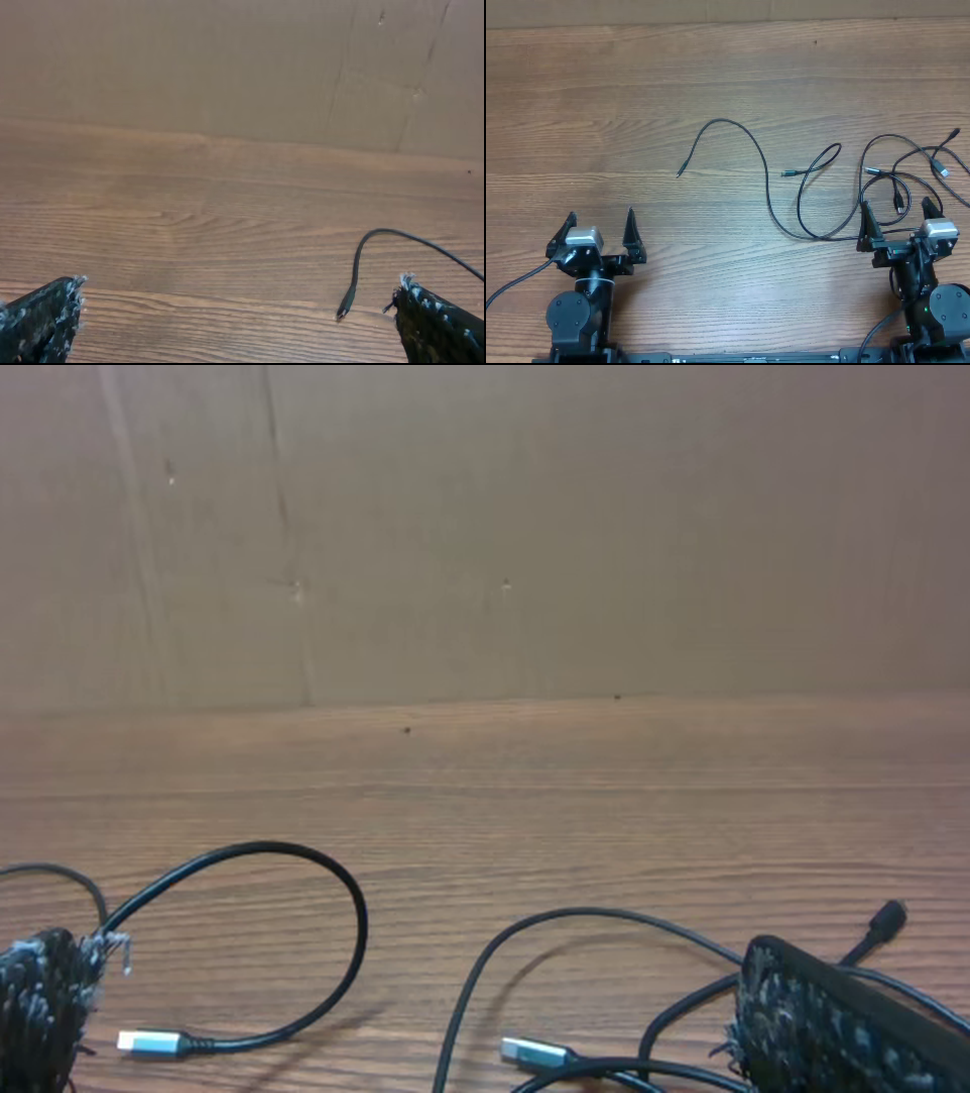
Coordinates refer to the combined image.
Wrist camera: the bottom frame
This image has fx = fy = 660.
Tell me: the spot at (742,421) or the silver-tipped plug at (155,1039), which is nearer the camera? Answer: The silver-tipped plug at (155,1039)
checking depth order, the spot at (892,774) or the plain brown cardboard wall at (593,530) nearer the camera? Answer: The spot at (892,774)
How far away does the spot at (462,490) sit from the point where this was shot, in inches? Roughly is fine. Answer: 22 inches
